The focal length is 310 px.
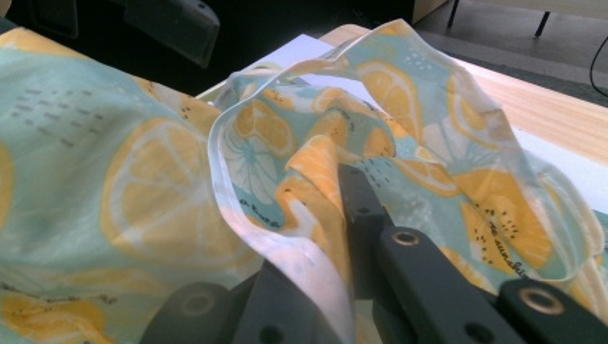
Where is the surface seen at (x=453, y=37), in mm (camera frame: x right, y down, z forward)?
(804, -715, 1656)

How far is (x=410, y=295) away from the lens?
55mm

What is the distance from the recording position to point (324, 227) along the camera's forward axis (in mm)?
77

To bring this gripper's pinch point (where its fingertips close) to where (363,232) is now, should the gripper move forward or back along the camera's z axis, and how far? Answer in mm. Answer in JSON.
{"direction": "back", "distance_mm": 35}

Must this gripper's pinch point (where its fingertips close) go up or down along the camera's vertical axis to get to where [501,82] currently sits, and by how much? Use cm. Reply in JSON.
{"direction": "up", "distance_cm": 12.2}

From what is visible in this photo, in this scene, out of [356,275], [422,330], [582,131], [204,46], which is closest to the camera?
[422,330]

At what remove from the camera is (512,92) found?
385 millimetres

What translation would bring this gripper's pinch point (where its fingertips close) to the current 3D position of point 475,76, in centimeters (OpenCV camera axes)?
(22.3, -13.5, 30.6)

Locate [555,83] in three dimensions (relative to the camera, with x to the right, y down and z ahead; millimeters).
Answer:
(1034, -360, 1268)

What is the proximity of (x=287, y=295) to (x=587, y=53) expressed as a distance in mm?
1833

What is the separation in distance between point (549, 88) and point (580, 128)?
119.9cm

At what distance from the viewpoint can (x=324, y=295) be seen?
0.063 meters

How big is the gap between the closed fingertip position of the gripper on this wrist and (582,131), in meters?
0.359

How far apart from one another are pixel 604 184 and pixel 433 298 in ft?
1.026

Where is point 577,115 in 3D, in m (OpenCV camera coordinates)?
(0.301, -0.062, 0.340)

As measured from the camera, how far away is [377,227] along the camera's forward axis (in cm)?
7.7

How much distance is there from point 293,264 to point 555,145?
371mm

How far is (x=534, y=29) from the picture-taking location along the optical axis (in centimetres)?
152.1

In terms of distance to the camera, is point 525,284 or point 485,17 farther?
point 485,17

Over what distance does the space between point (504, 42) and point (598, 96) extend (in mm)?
511

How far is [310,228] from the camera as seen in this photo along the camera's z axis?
7.5 centimetres

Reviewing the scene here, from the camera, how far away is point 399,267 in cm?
6.1

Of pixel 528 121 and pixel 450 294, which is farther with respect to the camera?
pixel 528 121

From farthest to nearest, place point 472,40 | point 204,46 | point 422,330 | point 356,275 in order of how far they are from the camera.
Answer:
point 472,40
point 204,46
point 356,275
point 422,330

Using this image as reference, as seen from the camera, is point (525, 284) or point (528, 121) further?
point (528, 121)

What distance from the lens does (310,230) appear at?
75 mm

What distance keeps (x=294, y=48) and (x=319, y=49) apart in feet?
0.163
